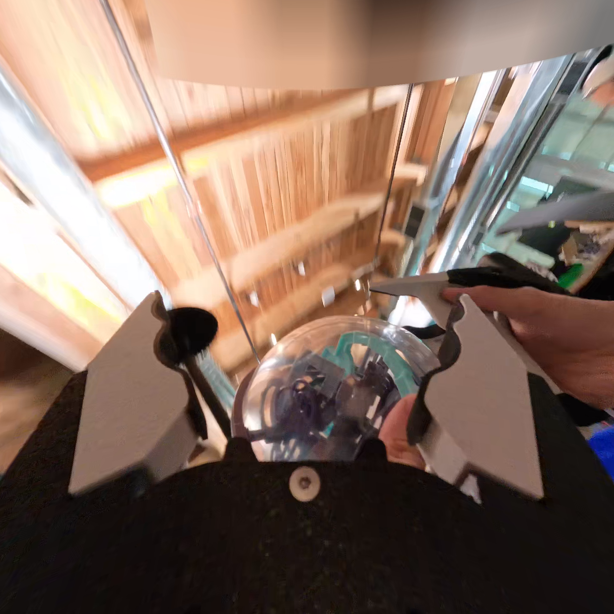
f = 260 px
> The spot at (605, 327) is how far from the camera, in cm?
17.2
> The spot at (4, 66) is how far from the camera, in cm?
97.3
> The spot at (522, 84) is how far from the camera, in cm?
410.9
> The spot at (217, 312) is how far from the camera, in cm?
346.4
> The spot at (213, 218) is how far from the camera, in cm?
264.7
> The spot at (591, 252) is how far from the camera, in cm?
301.4
